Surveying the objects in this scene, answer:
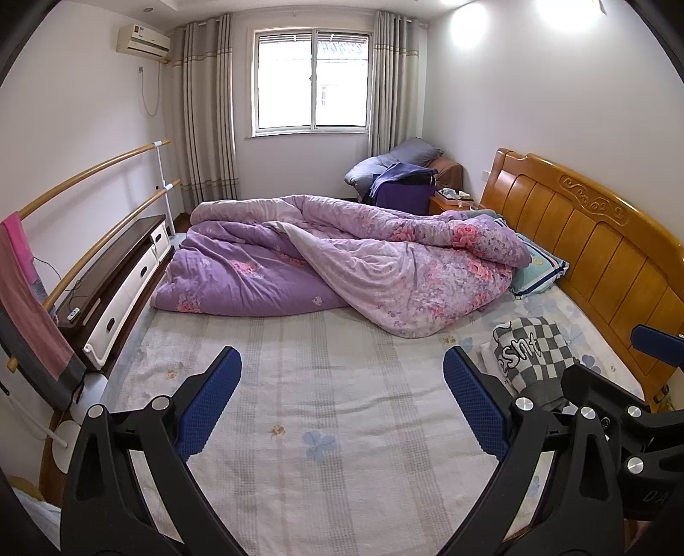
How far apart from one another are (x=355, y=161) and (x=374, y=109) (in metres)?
0.726

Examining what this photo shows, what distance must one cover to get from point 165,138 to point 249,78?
1242mm

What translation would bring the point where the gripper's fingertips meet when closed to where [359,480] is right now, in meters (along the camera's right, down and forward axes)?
(0.039, 0.450, 0.348)

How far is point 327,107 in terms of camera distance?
108.97 inches

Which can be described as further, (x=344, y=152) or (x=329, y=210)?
(x=344, y=152)

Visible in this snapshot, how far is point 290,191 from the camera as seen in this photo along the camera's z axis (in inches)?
123.22

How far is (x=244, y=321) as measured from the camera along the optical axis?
90.0cm

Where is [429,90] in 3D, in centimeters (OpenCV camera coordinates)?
(108.0, -230.0, 253.8)

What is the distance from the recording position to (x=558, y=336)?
648 millimetres

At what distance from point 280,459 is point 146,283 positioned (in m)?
1.898

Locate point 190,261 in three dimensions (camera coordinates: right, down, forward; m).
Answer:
(-0.664, -0.062, 0.996)

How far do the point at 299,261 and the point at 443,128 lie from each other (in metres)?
2.478

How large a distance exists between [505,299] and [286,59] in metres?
3.339

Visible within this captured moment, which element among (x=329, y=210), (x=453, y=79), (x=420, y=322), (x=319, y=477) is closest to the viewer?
(x=319, y=477)

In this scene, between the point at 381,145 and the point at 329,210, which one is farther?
the point at 381,145

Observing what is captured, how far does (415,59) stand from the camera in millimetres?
2325

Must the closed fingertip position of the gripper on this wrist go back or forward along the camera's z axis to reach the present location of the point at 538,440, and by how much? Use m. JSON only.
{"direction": "back", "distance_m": 0.083}

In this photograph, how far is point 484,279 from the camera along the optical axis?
0.932 metres

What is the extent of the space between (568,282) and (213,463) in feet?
5.556

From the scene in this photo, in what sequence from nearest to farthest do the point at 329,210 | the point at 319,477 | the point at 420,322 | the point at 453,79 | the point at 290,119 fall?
the point at 319,477 → the point at 420,322 → the point at 329,210 → the point at 453,79 → the point at 290,119

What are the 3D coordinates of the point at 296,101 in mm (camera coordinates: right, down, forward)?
(-574, -2138, 2662)

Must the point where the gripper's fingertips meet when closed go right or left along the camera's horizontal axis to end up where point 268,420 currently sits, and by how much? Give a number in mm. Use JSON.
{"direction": "left", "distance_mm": 198}

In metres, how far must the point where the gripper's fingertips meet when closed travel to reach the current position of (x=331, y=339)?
0.750

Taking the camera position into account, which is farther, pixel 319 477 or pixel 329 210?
pixel 329 210

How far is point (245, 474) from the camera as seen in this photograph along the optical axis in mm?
461

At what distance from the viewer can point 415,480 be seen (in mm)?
471

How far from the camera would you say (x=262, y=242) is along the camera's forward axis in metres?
1.146
